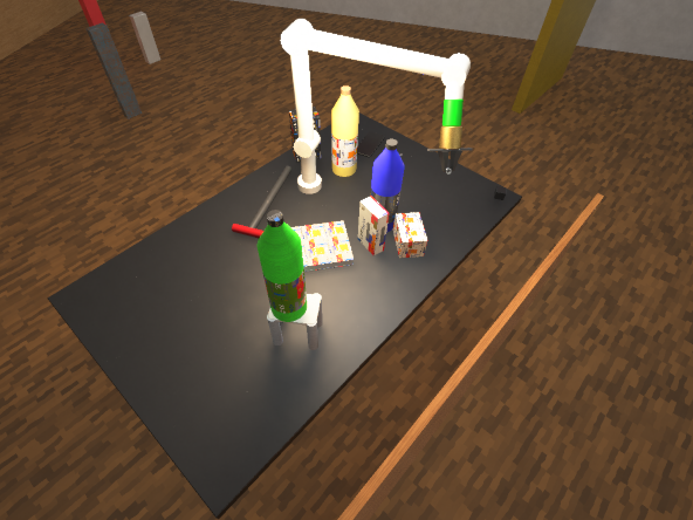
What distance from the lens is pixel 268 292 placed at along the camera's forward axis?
917 millimetres

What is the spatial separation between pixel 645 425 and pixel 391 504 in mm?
1005

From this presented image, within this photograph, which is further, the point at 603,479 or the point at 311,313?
the point at 603,479

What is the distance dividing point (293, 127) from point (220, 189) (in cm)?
105.5

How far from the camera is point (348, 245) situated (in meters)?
1.270

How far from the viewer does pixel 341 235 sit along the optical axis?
1293 mm

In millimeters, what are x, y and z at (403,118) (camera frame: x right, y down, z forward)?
(379, -945, 2811)

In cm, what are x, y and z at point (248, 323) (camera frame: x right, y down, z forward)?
(-26.3, 17.2, 112.1)

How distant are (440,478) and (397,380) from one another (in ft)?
1.228

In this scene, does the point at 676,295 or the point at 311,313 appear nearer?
the point at 311,313

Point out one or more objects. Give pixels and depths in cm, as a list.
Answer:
- bottle [344,134]: 136.4 cm
- box [410,234]: 123.5 cm

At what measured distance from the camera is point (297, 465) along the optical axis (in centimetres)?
146.8

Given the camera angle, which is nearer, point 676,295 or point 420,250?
point 420,250

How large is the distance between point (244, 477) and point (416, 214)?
841mm

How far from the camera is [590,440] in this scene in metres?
1.547

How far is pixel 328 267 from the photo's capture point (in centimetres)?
124.5

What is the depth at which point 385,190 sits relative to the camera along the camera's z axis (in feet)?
3.929

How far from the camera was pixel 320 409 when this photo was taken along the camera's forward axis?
3.252 ft
